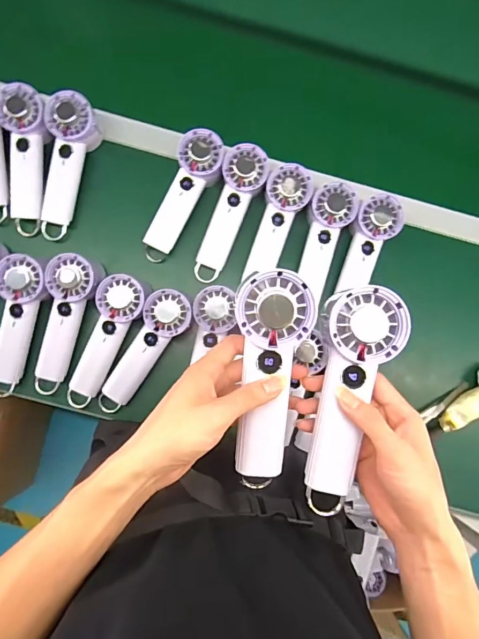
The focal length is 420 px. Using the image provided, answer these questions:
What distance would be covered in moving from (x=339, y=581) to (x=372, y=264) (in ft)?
1.35

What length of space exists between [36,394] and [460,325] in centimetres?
70.0

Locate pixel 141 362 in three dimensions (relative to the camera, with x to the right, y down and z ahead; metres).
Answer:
(-0.136, 0.059, 0.590)

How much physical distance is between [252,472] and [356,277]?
0.35 metres

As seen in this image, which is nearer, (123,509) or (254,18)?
(123,509)

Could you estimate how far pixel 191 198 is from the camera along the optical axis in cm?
60.5

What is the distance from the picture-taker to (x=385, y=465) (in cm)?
32.2

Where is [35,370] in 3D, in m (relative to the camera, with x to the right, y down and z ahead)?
(-0.289, 0.073, 0.600)

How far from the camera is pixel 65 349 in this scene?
600 mm

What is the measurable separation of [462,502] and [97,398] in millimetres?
575

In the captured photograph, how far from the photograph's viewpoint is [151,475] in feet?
1.04

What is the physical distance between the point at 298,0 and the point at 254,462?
1190 mm

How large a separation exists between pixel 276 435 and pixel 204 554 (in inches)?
4.25

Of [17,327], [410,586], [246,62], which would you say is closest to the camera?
[410,586]

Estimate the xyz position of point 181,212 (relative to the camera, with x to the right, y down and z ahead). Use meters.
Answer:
(-0.083, -0.153, 0.606)

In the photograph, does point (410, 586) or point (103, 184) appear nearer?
point (410, 586)

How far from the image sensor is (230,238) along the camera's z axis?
61.8 centimetres

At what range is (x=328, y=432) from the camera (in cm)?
35.7

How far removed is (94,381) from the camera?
60.1 cm

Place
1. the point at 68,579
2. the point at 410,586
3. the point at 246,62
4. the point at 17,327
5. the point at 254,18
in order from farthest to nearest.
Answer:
1. the point at 246,62
2. the point at 254,18
3. the point at 17,327
4. the point at 410,586
5. the point at 68,579

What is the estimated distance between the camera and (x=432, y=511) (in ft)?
1.05

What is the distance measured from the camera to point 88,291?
1.890 ft
